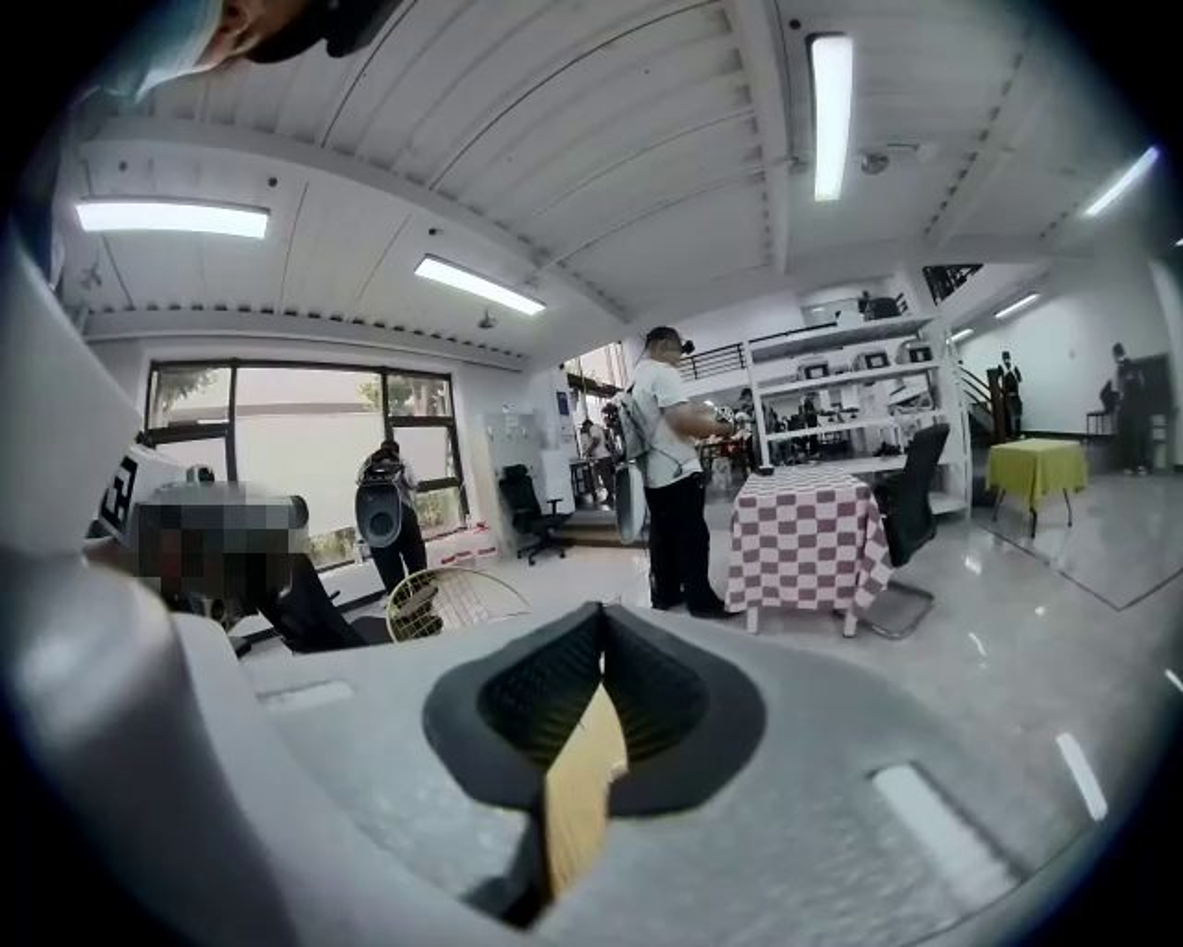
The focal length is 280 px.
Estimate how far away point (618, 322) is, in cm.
342.4
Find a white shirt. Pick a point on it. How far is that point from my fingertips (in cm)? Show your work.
Where the fingertips would meet: at (577, 599), depth ≈ 10.7 cm
White shirt: at (671, 459), depth ≈ 145.9 cm
Forward = object depth - fingertip depth = 145.9 - 10.7 = 135.2 cm
Right of the fingertips ≈ 41.7 cm
Down from the fingertips ≈ -10.1 cm
Total distance = √(forward² + right² + down²) = √(135.2² + 41.7² + (-10.1)²) = 141.8 cm
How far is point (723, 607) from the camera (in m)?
1.533
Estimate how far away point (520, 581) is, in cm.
274.0
